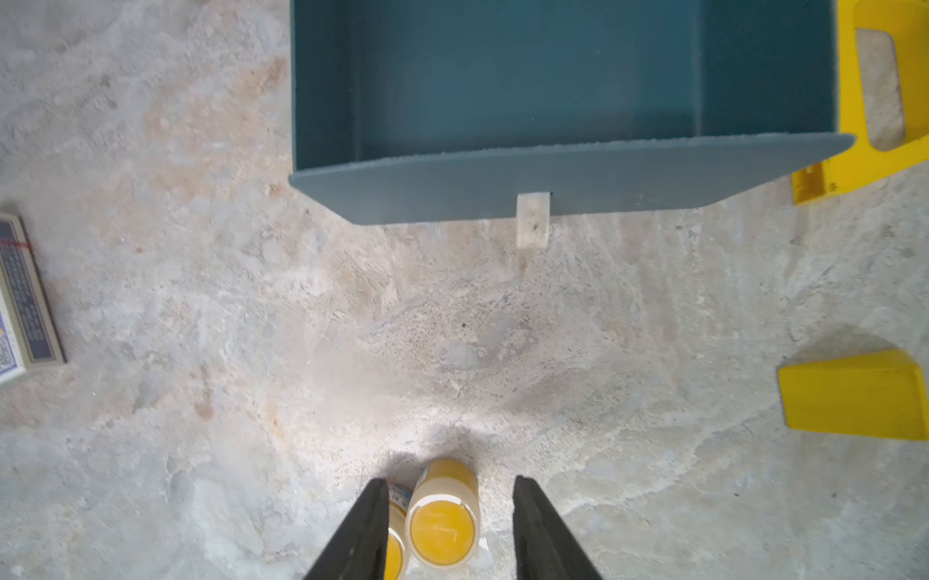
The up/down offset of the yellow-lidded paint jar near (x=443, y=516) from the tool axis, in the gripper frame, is 55 mm down.
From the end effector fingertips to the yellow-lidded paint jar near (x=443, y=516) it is 62 mm.
